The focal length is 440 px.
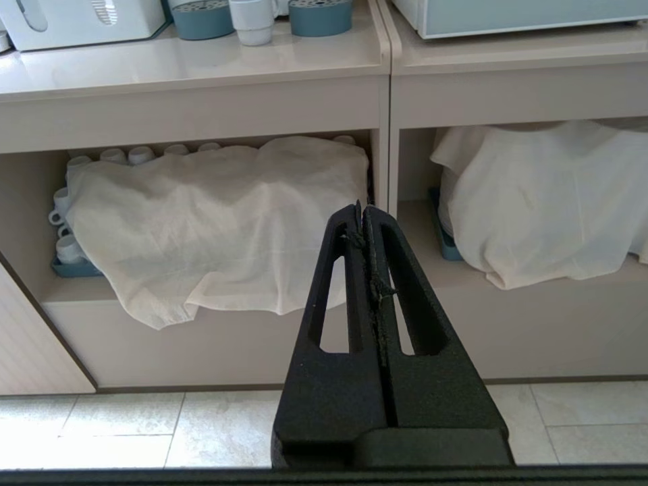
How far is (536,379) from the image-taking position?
118.8 cm

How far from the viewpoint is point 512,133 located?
2.740 ft

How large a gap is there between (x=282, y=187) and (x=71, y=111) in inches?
15.94

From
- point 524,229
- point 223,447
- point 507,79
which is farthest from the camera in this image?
point 223,447

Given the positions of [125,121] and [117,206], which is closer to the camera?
[125,121]

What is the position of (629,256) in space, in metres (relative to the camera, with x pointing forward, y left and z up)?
(0.981, -0.693, -0.031)

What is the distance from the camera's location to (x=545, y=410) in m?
1.14

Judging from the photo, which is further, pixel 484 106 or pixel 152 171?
pixel 152 171

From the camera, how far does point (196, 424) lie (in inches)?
46.71

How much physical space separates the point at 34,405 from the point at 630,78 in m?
1.61

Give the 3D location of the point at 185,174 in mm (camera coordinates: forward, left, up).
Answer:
(986, 312, 155)

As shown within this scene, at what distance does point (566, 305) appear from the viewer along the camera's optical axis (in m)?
0.98

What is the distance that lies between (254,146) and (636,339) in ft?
3.43

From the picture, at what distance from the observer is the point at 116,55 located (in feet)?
2.66

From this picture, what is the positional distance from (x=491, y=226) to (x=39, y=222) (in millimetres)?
1045

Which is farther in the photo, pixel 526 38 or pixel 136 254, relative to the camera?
pixel 136 254

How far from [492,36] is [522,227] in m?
0.40

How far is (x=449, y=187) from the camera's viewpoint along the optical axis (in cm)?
98.9

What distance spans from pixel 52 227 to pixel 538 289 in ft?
3.81

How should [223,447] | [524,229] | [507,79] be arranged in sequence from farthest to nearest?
1. [223,447]
2. [524,229]
3. [507,79]

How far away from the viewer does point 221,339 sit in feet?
3.57

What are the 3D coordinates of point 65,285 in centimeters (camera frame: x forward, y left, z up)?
(105.8, 62.6, -10.2)

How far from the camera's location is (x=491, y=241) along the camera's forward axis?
0.96 m
